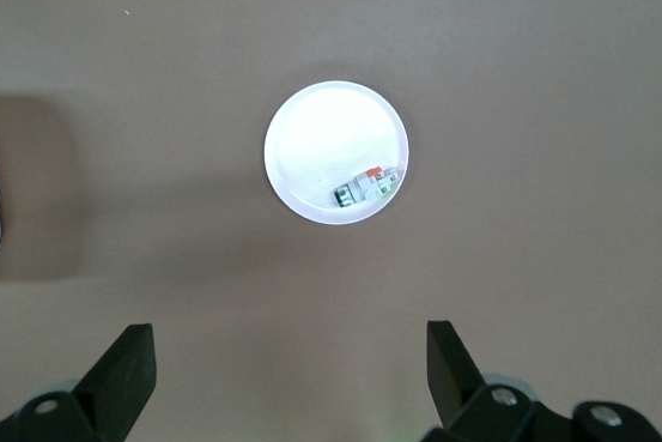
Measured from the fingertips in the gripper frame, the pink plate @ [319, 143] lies 1.2 cm to the right, 3.3 cm up and 44.7 cm forward.
